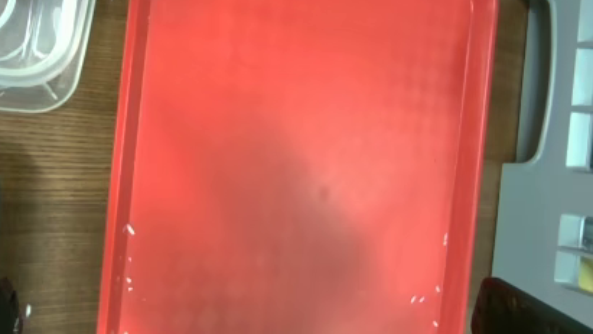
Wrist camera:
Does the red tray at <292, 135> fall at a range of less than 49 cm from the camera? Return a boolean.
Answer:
True
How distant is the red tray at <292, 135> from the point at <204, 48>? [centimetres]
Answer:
Roughly 8.3 cm
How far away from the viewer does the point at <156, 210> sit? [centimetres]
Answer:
Roughly 26.9 cm
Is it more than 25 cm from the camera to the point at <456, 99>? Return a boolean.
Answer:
True
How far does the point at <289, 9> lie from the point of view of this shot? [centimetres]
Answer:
Roughly 30.3 cm
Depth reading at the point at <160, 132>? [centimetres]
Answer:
Roughly 26.5 cm
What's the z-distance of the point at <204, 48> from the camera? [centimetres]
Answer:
Roughly 27.4 cm
